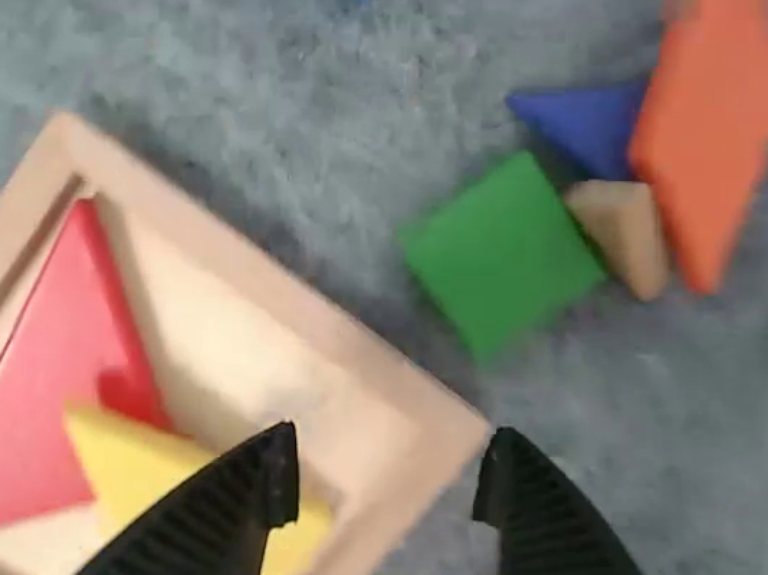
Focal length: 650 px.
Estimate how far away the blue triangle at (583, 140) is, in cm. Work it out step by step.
Actual size ≈ 2.0 cm
Endpoints: (576, 89), (589, 177)
Apparent size = √((589 - 576)² + (177 - 89)²) = 89 px
Depth = focal length × actual size / apparent size = 650 × 2.0 / 89 = 14.6 cm
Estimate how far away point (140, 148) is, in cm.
14.7
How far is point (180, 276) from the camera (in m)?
0.152
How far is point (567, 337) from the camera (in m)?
0.164
